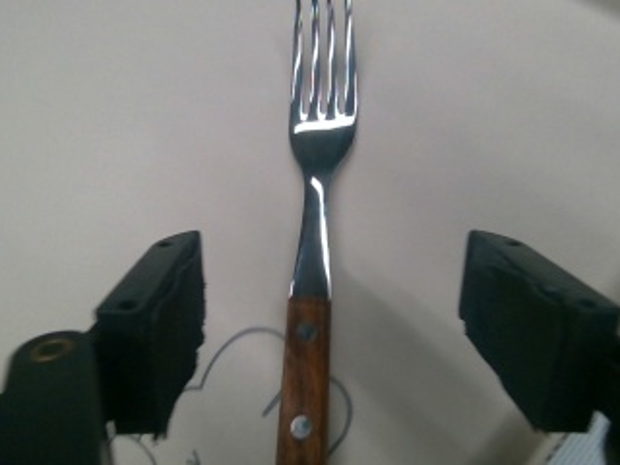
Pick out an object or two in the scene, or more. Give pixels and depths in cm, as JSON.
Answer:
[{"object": "fork", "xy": [312, 241], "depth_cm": 14.3}]

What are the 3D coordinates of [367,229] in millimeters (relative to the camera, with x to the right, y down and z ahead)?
(19, -1, 143)

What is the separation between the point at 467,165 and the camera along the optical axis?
0.465 feet

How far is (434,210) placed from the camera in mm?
140

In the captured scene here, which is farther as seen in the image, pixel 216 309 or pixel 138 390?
pixel 216 309

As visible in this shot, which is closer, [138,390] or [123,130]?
[138,390]

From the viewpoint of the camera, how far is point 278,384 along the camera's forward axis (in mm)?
135

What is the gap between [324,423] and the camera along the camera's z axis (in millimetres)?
116

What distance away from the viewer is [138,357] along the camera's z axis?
60 mm

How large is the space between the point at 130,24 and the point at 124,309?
161 millimetres

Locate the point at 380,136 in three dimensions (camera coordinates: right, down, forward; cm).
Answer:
(2.5, -3.4, 14.9)

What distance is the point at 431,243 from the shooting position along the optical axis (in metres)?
0.14

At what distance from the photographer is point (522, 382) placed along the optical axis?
0.245 feet

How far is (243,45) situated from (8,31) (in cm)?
11.6

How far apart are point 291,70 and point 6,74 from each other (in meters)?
0.13

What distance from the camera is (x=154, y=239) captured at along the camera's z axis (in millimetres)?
154

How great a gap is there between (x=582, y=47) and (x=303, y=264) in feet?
0.39

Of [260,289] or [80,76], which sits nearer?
[260,289]
